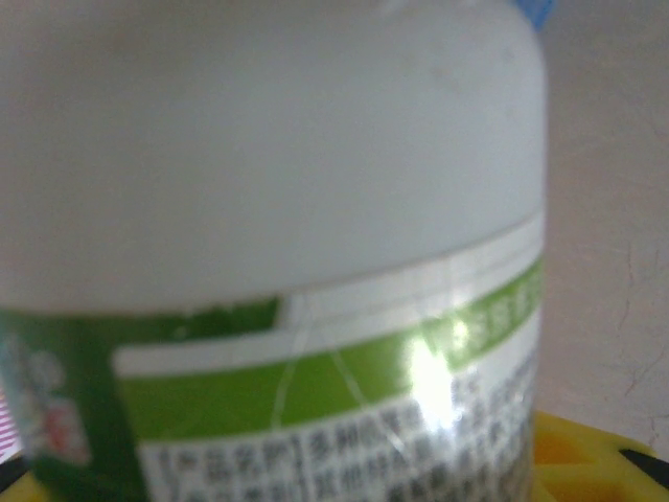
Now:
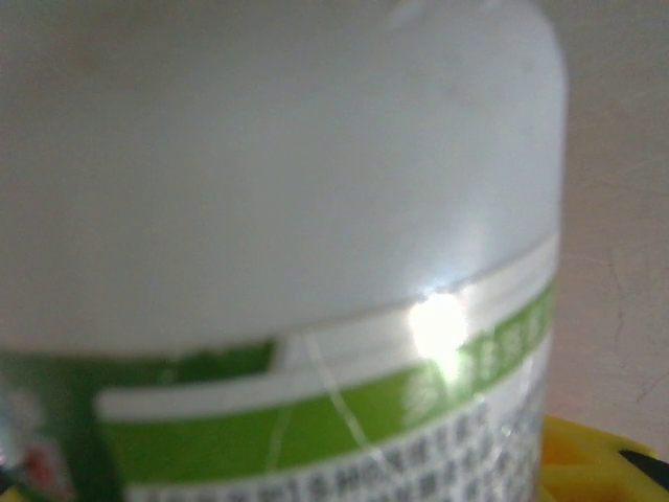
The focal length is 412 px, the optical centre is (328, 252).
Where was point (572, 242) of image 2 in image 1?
[603, 233]
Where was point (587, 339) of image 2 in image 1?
[597, 327]
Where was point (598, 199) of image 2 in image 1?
[630, 197]
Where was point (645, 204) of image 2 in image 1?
[665, 203]
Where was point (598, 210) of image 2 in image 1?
[628, 207]
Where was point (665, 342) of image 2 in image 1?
[660, 329]
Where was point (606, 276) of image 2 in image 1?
[624, 265]
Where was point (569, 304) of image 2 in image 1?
[588, 293]
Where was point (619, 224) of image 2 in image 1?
[642, 219]
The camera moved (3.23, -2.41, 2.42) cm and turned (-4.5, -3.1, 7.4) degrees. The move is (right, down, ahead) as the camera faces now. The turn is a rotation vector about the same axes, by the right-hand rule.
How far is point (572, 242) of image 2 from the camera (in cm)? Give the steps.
Same point in image 1: (603, 233)
Lens distortion: small
With the camera's turn undone = (603, 233) rotated by (4.5, 3.1, -7.4) degrees = (632, 160)
Parallax in y = 160 - 242 = -82 px
Pixels from centre = 160 - 252 = -92 px
Depth = (focal length × move down - pixels from centre × move ahead) / parallax = (412 × (-2.41) - (-92) × 2.42) / (-82) = (-992.92 - (-222.64)) / (-82) = -770.28 / (-82) = 9.4 cm
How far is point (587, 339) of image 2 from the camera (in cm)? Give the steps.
Same point in image 1: (597, 327)
Lens distortion: small
With the camera's turn undone = (597, 327) rotated by (4.5, 3.1, -7.4) degrees = (633, 259)
Parallax in y = 259 - 339 = -80 px
Pixels from centre = 259 - 252 = 7 px
Depth = (focal length × move down - pixels from centre × move ahead) / parallax = (412 × (-2.41) - 7 × 2.42) / (-80) = (-992.92 - 16.94) / (-80) = -1009.86 / (-80) = 12.6 cm
